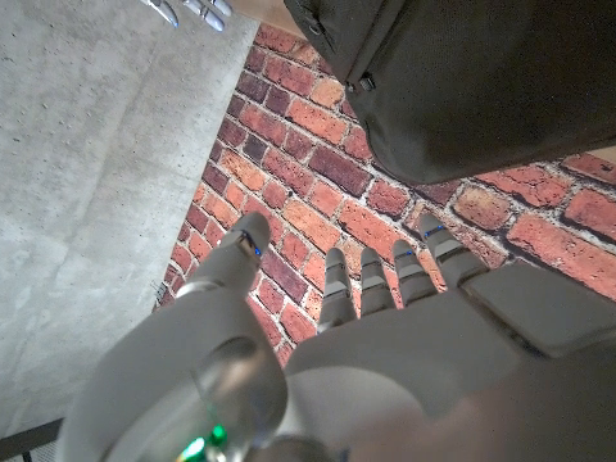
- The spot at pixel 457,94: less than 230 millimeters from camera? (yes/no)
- yes
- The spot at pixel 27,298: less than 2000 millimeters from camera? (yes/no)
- yes
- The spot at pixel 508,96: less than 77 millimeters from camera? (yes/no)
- no
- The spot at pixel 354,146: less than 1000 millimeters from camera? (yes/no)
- yes
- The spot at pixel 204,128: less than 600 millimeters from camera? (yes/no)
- no
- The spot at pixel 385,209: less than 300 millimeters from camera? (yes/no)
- no
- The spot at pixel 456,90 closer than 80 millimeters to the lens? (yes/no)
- no
